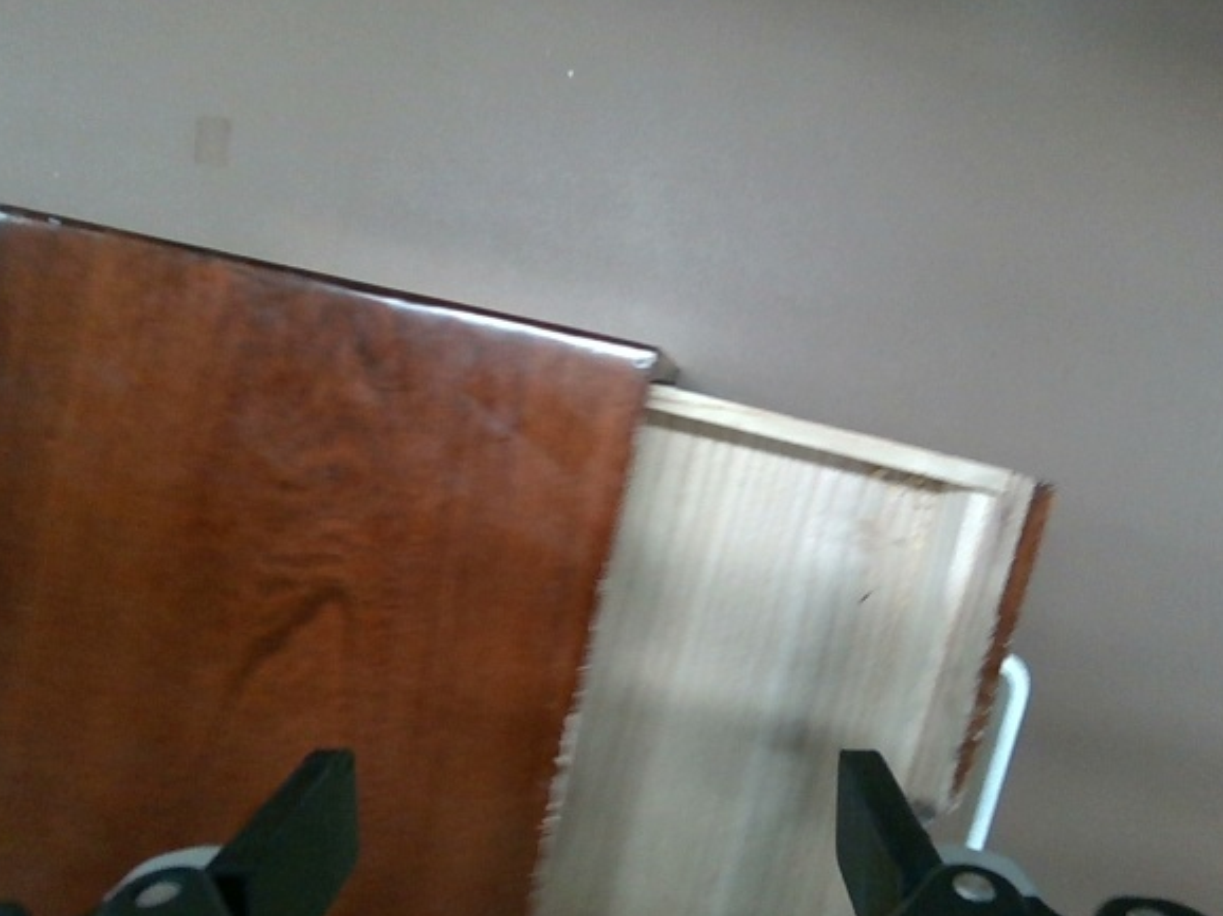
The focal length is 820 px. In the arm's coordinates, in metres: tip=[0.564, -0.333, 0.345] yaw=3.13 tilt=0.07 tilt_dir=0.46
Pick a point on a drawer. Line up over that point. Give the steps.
Drawer: pixel (783, 639)
Going straight down, the gripper lands at: (659, 532)
Error right in the picture ~ 0.059 m
Error up in the picture ~ -0.053 m
Picture right, in the arm's axes = (cos(yaw), sin(yaw)) = (cos(3.13), sin(3.13)) = (-1.000, 0.012)
Picture up, in the arm's axes = (-sin(yaw), cos(yaw)) = (-0.012, -1.000)
Move = error right * picture right + error up * picture up = 0.059 * (-1.000, 0.012) + (-0.053) * (-0.012, -1.000) = (-0.058, 0.054) m
Goal = tip + move = (0.564, -0.333) + (-0.058, 0.054) = (0.506, -0.279) m
Distance to move = sqrt((-0.058)**2 + 0.054**2) = 0.079 m
Lined up to begin with (within 0.02 m)? 0.079 >= 0.02, so no
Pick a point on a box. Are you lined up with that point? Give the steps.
Box: pixel (265, 580)
Going straight down, the gripper lands at: (659, 532)
Error right in the picture ~ -0.147 m
Error up in the picture ~ 0.000 m
Picture right, in the arm's axes = (cos(yaw), sin(yaw)) = (cos(3.13), sin(3.13)) = (-1.000, 0.012)
Picture up, in the arm's axes = (-sin(yaw), cos(yaw)) = (-0.012, -1.000)
Move = error right * picture right + error up * picture up = -0.147 * (-1.000, 0.012) + 0.000 * (-0.012, -1.000) = (0.147, -0.002) m
Goal = tip + move = (0.564, -0.333) + (0.147, -0.002) = (0.711, -0.335) m
Distance to move = sqrt(0.147**2 + (-0.002)**2) = 0.147 m
Lined up (within 0.02 m)? 0.147 >= 0.02, so no
